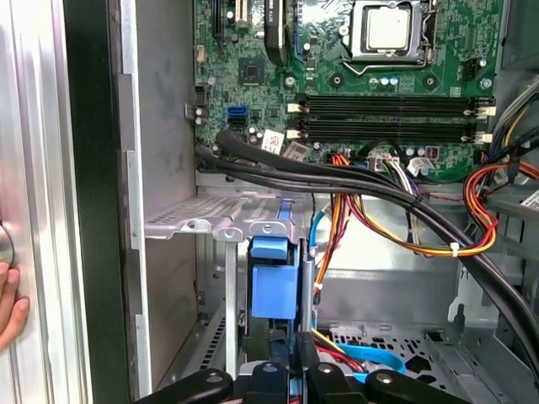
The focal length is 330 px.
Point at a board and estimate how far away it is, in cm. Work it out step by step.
Location: (468, 24)
Opposite edges: (195, 73), (494, 73)
Apparent span = 494 - 195 = 299 px
Physical span ≈ 24.6 cm
Depth = focal length * physical span / apparent span = 330 * 24.6 / 299 = 27.2 cm
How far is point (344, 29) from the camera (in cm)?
26.9
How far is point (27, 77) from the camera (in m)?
0.319
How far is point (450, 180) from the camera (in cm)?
27.4
